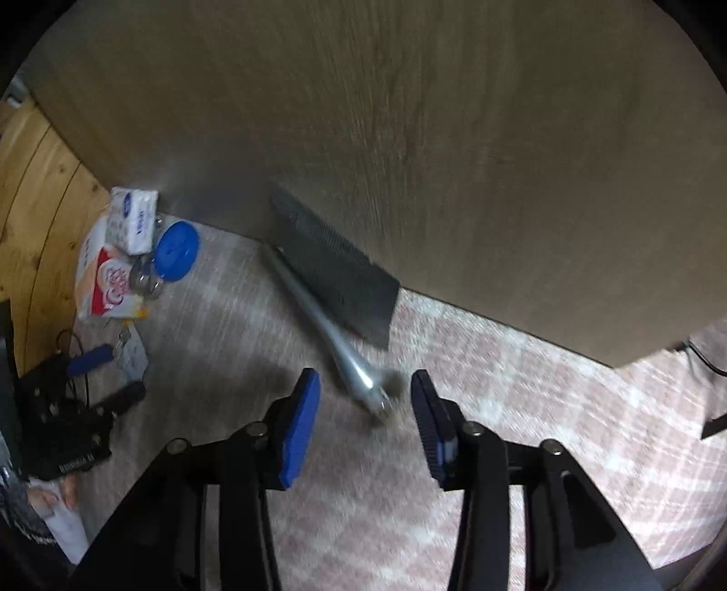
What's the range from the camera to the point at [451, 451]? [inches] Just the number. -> 2.8
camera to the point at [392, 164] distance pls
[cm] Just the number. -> 7.7
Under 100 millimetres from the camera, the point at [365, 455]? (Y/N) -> N.
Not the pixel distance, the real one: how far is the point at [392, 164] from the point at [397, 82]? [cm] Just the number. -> 2.8
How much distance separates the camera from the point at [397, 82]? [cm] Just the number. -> 5.0
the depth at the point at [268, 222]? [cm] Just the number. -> 14.7
